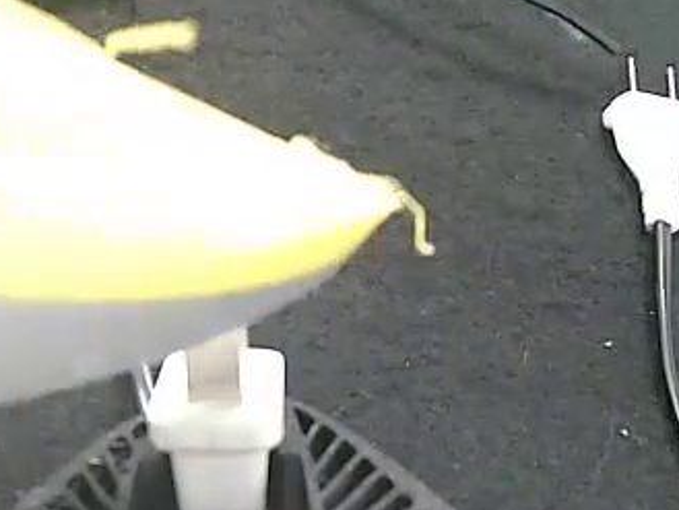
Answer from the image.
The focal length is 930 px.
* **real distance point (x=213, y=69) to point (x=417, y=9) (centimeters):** 6.9
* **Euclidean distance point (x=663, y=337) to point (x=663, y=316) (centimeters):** 0.6
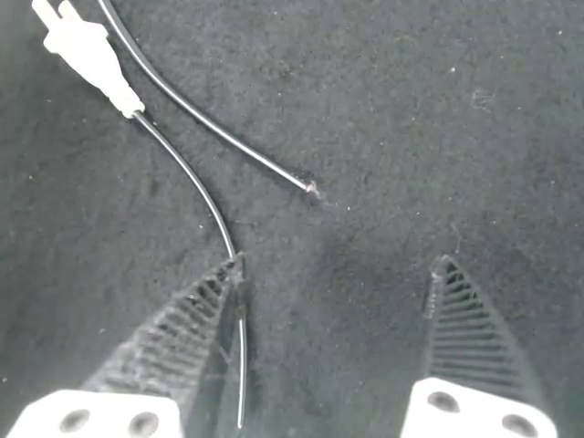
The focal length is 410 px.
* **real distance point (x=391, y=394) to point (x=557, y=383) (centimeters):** 6.2
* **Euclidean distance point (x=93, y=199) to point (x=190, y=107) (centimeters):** 5.4
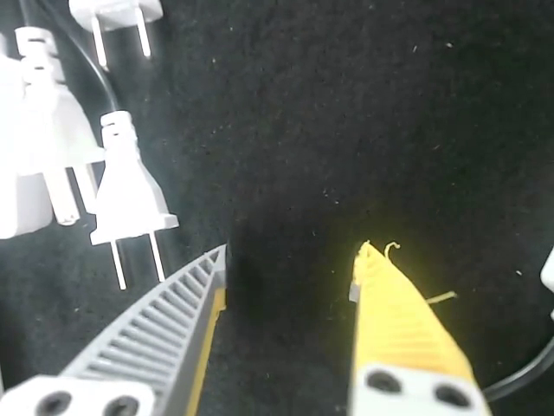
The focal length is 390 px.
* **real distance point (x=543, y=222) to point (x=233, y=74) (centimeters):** 11.0
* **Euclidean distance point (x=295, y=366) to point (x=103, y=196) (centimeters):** 8.1
